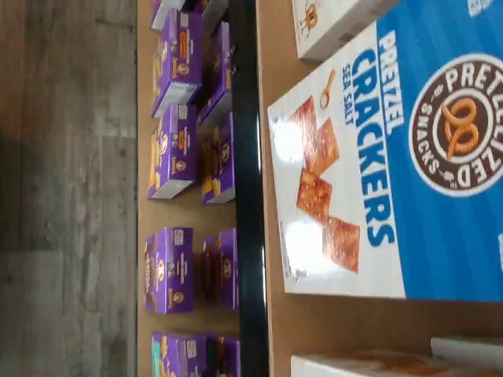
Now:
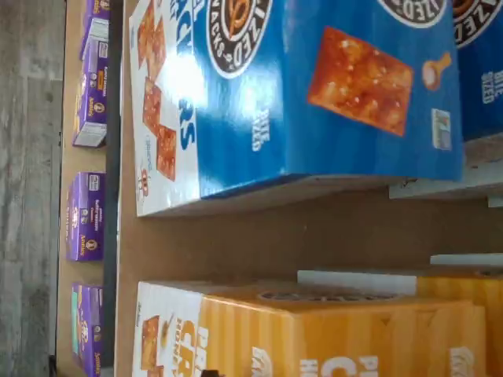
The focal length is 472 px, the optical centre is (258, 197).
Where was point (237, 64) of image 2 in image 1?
[464, 184]
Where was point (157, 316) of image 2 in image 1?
out of view
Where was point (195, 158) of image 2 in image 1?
[396, 258]
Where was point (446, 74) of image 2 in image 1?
out of view
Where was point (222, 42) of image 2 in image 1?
[435, 160]
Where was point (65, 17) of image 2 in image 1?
[135, 77]
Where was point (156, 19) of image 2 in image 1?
[318, 118]
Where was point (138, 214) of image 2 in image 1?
[287, 290]
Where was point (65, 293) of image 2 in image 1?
[144, 342]
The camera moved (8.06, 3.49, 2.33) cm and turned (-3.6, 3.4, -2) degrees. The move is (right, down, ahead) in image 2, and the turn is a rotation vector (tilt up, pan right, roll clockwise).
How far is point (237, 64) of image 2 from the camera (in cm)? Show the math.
Same point in image 1: (464, 184)
Lens distortion: small
Corrected for the turn = (464, 184) rotated by (3.6, -3.4, 2) degrees = (433, 161)
Parallax in x = 433 - 237 = 196 px
Pixels from centre = 433 - 258 = 175 px
Depth = (focal length · move right - pixels from centre · move ahead) / parallax = (472 · 8.06 - 175 · 2.33) / 196 = (3804.32 - 407.75) / 196 = 3396.57 / 196 = 17.3 cm
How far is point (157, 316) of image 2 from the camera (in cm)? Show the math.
Same point in image 1: out of view, so can't triangulate
Depth ≈ 26.4 cm
